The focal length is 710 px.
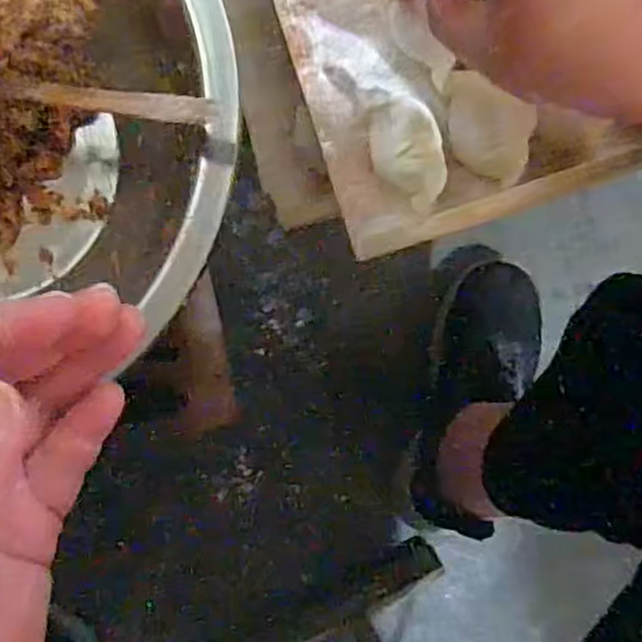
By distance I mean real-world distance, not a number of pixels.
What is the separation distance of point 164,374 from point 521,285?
1.192 feet

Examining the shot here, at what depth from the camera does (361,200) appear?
1.110 ft

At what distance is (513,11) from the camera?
0.811 ft

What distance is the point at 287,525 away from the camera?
2.393ft

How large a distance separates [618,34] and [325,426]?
0.556 m

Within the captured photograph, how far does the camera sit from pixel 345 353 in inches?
29.62

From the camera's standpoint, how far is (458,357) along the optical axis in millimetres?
753

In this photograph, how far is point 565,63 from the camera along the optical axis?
0.810ft

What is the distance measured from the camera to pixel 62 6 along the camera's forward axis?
0.330m

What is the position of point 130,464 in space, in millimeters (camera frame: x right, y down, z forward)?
(-184, 139, 659)

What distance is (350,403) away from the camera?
29.61 inches

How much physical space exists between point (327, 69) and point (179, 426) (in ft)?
1.457

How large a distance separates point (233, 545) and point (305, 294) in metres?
0.266

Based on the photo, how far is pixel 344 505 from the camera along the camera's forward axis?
74.6 centimetres

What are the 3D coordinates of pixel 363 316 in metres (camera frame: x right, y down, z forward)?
(0.040, -0.004, 0.753)

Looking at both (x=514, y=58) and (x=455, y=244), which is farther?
(x=455, y=244)

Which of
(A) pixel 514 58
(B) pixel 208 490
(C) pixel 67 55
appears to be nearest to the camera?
(A) pixel 514 58

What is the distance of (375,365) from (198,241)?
495 millimetres

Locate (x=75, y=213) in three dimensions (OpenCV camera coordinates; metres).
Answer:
(-0.125, -0.054, 0.346)

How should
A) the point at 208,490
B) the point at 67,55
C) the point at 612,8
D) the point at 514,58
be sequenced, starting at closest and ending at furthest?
the point at 612,8 → the point at 514,58 → the point at 67,55 → the point at 208,490

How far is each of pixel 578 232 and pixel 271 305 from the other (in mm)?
307

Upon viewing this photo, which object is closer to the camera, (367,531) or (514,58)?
(514,58)

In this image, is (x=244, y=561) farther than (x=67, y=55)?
Yes
